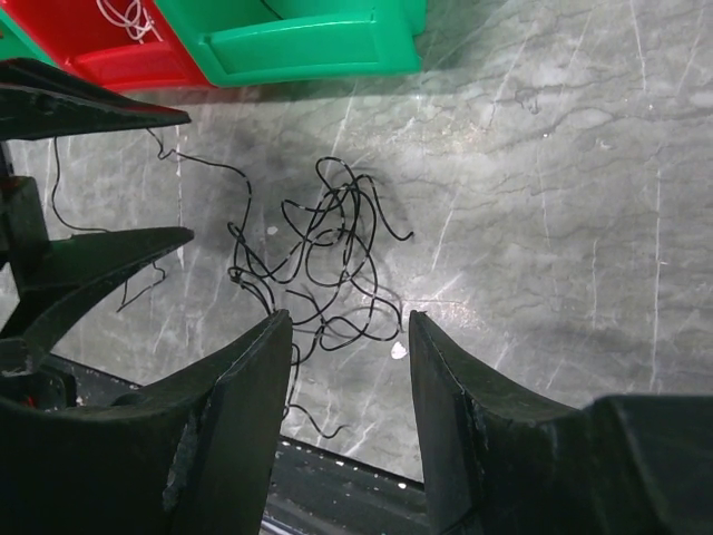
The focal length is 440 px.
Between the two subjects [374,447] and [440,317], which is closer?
[440,317]

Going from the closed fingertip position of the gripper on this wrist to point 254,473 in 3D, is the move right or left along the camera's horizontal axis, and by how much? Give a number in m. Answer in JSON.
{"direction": "left", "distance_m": 0.020}

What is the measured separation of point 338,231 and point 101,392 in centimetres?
29.1

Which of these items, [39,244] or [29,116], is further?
[39,244]

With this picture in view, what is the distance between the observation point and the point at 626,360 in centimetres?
18.5

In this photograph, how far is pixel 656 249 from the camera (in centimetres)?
17.5

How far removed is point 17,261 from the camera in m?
0.211

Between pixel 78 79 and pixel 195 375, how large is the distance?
20.8 cm

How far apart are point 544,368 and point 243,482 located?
15.4 cm

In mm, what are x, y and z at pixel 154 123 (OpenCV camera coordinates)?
(-109, -73, 224)

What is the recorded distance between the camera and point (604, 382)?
0.190 m

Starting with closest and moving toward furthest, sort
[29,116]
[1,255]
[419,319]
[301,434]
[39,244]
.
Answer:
[419,319] → [29,116] → [1,255] → [39,244] → [301,434]

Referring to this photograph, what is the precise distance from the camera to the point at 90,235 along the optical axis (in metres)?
0.257

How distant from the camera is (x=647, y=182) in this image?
174 mm

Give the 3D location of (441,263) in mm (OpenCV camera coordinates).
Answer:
(38, -1, 220)

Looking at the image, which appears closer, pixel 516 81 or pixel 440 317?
pixel 516 81

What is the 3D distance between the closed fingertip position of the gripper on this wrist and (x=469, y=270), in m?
0.087

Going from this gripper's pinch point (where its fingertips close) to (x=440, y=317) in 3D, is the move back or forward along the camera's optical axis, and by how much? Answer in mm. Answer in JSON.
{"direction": "forward", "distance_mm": 75}

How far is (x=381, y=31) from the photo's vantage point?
0.577 ft

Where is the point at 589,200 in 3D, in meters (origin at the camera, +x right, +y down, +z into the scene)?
(0.095, -0.028, 0.185)

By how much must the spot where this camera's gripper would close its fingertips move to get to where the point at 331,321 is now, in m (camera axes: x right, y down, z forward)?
(-0.015, 0.015, 0.108)

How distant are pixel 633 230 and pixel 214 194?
0.792 ft

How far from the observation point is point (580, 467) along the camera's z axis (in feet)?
0.122

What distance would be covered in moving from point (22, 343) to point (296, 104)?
0.584 ft

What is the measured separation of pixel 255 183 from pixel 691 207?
223 mm

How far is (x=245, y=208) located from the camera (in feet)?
0.917

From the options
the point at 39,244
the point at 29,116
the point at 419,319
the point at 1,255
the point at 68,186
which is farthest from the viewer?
the point at 68,186
